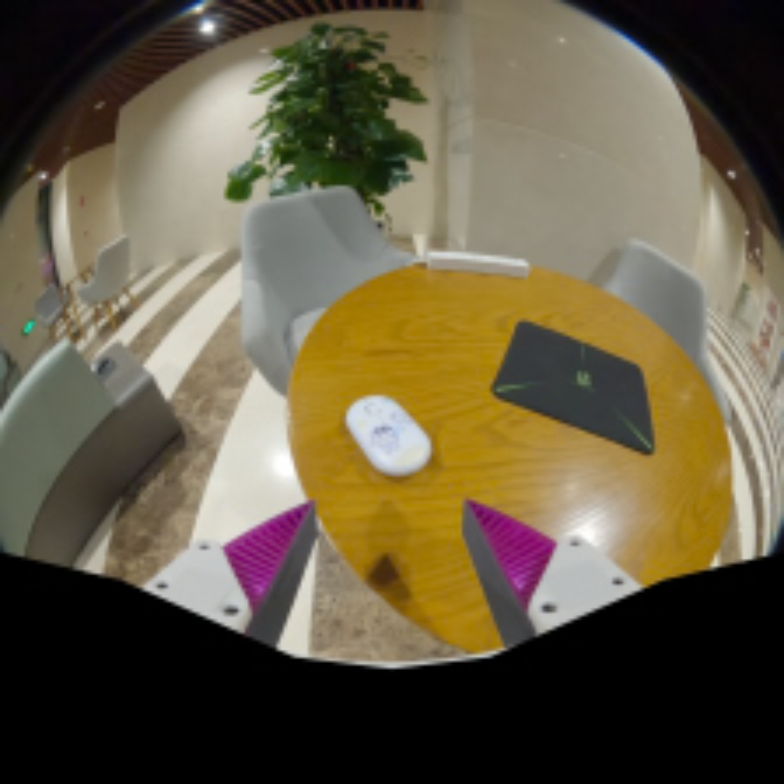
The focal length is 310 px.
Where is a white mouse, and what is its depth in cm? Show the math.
Position in the image: (386, 435)
Opposite edges: (366, 457), (408, 415)
Span in pixels = √((408 - 366)² + (457 - 415)²) = 59 px
Actual span ≈ 5.8 cm
Distance from the camera = focal length · actual span / span in pixels = 310 · 5.8 / 59 = 30.5 cm
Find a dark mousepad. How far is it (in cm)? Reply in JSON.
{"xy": [575, 376], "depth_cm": 37.6}
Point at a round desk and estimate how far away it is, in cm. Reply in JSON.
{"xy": [474, 421], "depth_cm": 32.6}
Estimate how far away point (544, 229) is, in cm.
95.4
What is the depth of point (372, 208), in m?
1.673
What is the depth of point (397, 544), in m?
0.231
